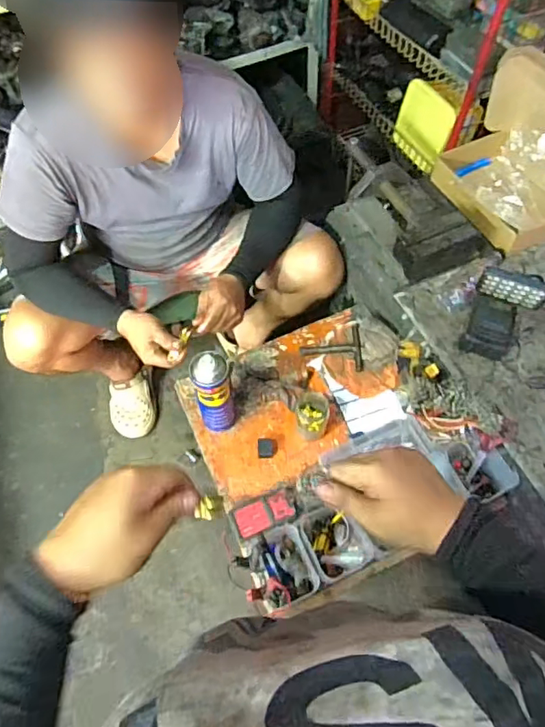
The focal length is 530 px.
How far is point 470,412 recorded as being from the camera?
2.908 feet

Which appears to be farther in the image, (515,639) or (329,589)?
(329,589)

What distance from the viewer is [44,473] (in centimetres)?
151.9

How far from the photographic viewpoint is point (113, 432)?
4.975ft

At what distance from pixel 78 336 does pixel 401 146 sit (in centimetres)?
105.4

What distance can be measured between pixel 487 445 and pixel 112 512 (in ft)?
2.344

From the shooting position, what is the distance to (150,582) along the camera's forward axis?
1.359m

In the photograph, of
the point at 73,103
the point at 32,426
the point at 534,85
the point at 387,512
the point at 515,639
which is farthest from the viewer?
the point at 32,426

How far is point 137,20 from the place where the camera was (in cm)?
73.1

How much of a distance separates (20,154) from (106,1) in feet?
0.983

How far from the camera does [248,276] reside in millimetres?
1043

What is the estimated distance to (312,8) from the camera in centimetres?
157.0

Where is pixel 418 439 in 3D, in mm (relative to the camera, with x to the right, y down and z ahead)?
(253, 129, 935)

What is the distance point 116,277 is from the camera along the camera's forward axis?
1164mm

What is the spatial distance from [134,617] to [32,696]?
3.547ft

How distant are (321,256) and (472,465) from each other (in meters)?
0.505

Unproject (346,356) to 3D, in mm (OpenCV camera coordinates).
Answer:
(148, -19, 1070)

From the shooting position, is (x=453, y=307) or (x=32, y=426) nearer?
(x=453, y=307)

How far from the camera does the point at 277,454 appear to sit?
99.5 centimetres

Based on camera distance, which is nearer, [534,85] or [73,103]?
[73,103]

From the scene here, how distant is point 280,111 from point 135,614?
1657mm

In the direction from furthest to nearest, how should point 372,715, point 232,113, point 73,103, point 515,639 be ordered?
point 232,113 → point 73,103 → point 515,639 → point 372,715

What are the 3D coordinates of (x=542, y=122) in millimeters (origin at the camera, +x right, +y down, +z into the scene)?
(553, -497, 1060)
